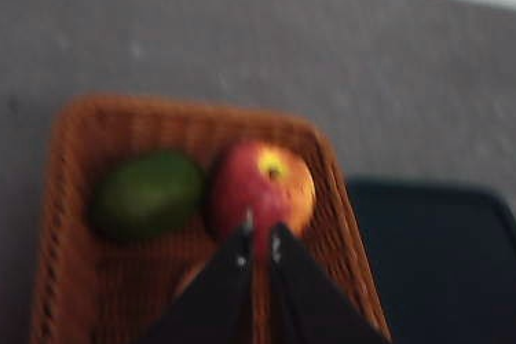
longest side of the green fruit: 8 cm
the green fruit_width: 5 cm
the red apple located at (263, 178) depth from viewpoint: 40 cm
